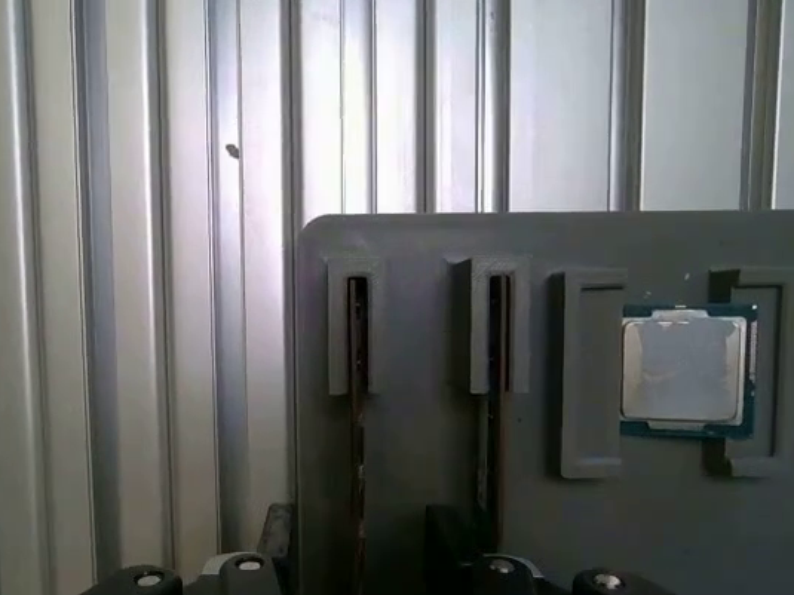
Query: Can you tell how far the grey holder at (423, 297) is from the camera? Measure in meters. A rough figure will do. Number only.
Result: 0.17
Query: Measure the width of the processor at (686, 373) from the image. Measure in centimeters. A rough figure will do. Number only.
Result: 3
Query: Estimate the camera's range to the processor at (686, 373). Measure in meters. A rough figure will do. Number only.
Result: 0.16
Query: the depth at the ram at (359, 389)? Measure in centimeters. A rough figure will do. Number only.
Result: 16
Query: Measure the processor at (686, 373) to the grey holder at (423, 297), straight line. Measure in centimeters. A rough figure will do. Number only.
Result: 8
